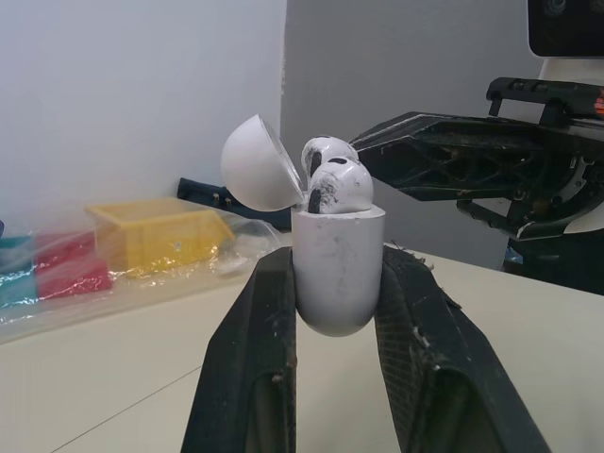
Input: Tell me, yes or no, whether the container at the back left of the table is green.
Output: No, the container at the back left is yellow.
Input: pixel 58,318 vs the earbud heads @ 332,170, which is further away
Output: Pixel 58,318.
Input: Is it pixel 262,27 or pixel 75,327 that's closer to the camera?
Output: Pixel 75,327.
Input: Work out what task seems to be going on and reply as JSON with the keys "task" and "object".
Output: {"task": "handling earbuds in their charging case with robot grippers", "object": "white earbud case"}
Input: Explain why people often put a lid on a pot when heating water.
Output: A lid traps heat and steam, so the water boils faster.
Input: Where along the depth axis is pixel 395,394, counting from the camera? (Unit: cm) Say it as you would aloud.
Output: Seven centimetres.
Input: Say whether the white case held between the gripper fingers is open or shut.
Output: Open
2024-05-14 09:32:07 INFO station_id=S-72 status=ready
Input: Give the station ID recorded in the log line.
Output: S-72
